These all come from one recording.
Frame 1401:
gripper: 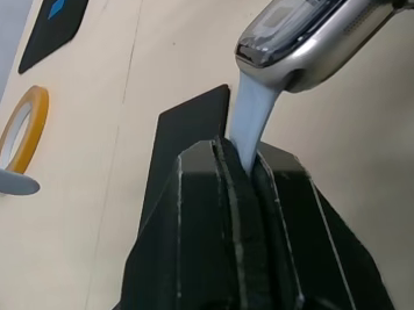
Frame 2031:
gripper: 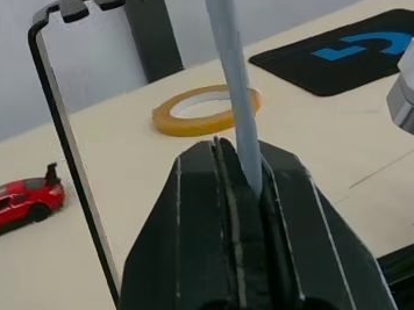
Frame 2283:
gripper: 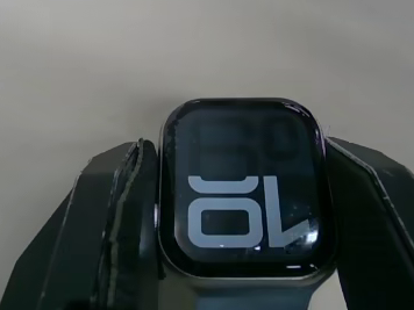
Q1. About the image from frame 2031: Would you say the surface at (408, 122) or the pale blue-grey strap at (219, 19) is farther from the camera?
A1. surface at (408, 122)

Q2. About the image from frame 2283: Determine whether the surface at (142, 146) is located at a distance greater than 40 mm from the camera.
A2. Yep.

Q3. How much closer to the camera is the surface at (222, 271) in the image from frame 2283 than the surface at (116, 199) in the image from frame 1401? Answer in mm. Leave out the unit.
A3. 230

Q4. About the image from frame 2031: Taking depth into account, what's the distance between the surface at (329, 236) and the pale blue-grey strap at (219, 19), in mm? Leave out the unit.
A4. 34

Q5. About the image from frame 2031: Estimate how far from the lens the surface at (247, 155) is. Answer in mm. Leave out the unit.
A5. 73

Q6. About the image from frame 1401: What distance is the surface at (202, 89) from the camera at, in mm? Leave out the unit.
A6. 269

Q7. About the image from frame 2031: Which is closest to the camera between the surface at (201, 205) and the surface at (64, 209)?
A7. surface at (201, 205)

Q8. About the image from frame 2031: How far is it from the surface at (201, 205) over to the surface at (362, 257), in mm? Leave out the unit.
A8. 23

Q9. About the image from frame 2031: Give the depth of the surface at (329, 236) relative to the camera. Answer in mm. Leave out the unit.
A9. 65

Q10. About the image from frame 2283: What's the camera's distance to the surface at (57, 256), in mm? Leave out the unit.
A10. 62

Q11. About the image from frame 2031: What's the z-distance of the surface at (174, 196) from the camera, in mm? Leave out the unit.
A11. 69

